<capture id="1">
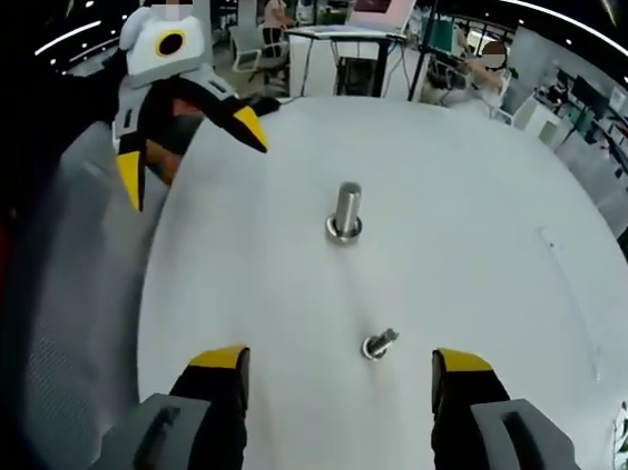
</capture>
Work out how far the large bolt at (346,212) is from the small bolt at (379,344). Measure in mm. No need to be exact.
115mm
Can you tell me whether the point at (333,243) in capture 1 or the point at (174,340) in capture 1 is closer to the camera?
the point at (174,340) in capture 1
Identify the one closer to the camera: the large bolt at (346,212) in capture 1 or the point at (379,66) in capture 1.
the large bolt at (346,212) in capture 1
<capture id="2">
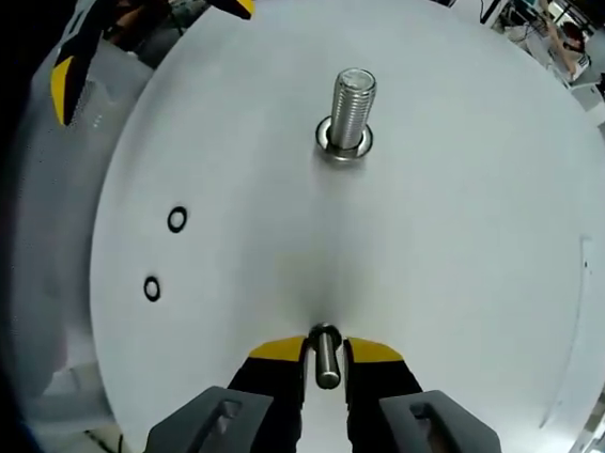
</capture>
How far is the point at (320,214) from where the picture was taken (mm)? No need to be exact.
139mm
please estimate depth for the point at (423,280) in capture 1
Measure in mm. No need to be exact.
214mm
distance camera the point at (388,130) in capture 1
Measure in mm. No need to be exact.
397mm
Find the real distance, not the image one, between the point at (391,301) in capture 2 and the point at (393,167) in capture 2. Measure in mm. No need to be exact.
89mm
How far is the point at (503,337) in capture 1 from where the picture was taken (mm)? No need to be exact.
170mm
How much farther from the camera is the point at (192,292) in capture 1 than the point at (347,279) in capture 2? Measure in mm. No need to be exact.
74mm
